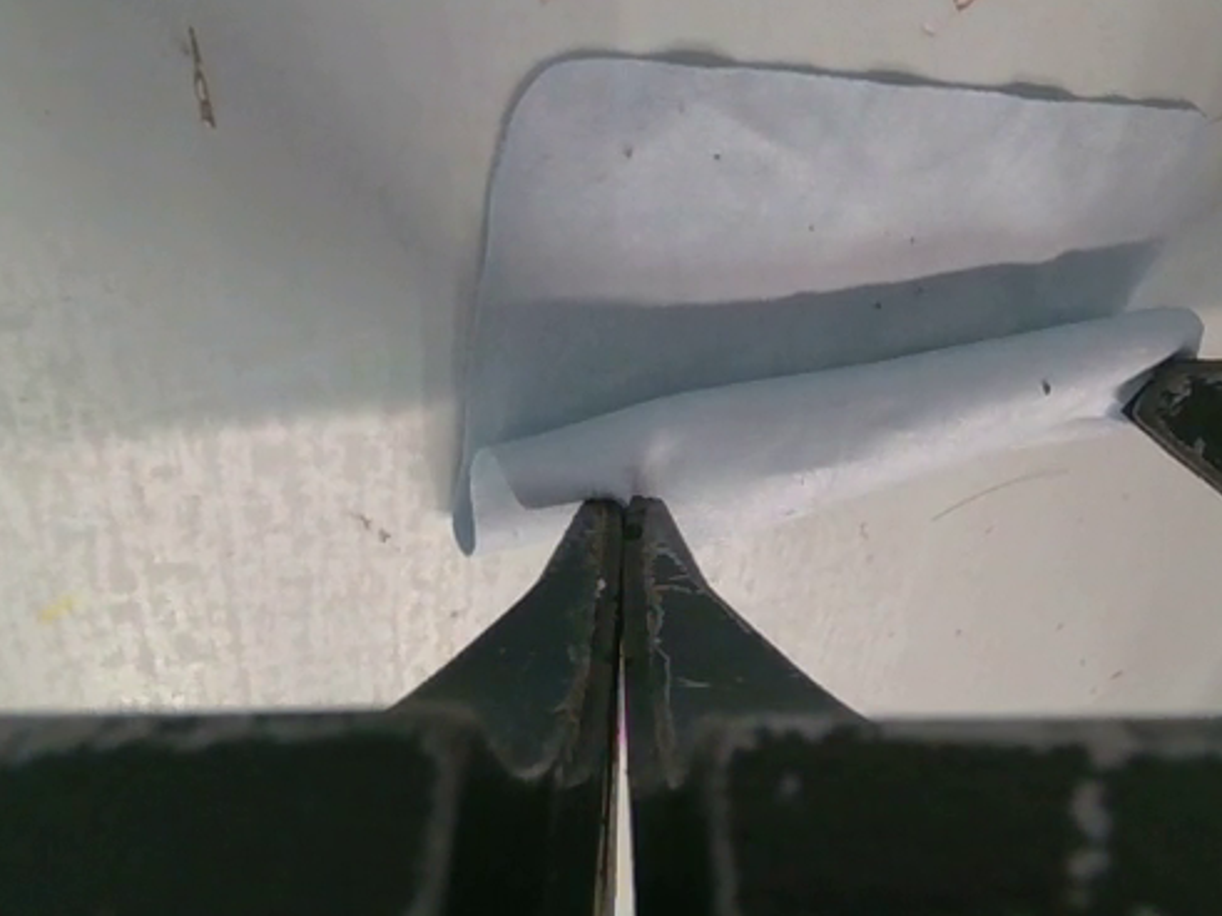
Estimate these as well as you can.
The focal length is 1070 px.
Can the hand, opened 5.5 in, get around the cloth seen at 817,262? yes
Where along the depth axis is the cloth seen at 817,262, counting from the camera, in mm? 170
